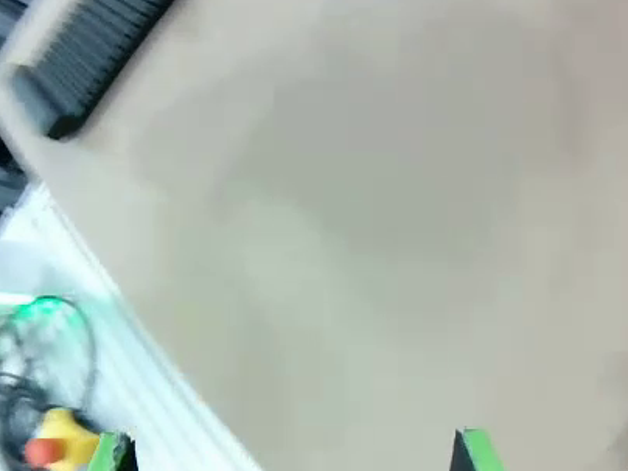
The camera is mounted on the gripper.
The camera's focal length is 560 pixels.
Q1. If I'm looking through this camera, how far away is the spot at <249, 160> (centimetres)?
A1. about 49.4 cm

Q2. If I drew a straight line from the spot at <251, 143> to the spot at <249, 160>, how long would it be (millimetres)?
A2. about 16 mm

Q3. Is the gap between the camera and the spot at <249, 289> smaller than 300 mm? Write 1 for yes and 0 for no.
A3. 0

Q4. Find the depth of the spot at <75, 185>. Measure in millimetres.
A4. about 606 mm

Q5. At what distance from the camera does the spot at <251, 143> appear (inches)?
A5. about 19.6 in

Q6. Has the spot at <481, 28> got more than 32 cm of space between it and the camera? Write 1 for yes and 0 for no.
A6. 1

